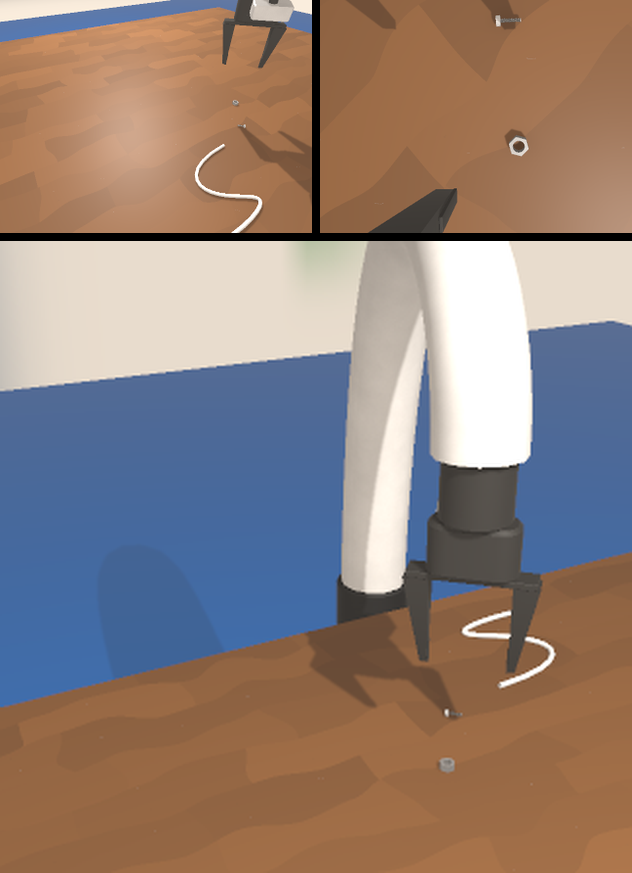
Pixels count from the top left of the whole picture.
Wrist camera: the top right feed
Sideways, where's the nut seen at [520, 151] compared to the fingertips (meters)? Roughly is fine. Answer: Looks like 0.01 m to the left.
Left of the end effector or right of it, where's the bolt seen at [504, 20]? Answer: Left, that's it.
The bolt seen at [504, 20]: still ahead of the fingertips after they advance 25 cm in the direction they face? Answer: no
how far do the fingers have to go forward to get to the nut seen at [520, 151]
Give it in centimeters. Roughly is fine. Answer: 10 cm in the pointing direction.
